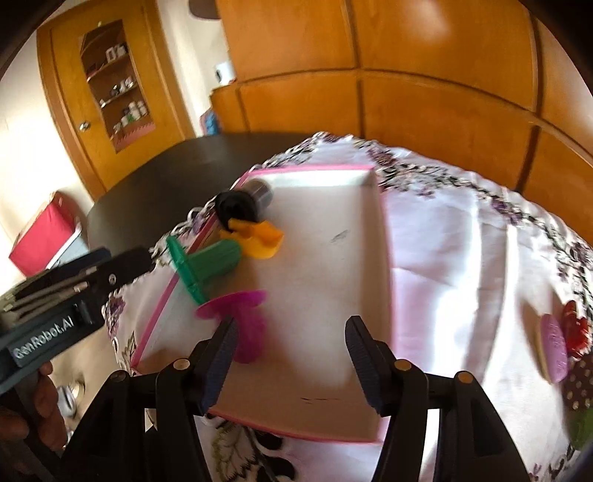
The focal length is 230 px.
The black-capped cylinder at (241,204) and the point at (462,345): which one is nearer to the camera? point at (462,345)
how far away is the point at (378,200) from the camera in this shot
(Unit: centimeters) 22.9
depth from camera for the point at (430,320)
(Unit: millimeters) 159
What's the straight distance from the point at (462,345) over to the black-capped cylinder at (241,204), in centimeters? 25.6
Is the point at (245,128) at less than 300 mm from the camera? Nope.
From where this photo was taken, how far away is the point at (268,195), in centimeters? 26.9
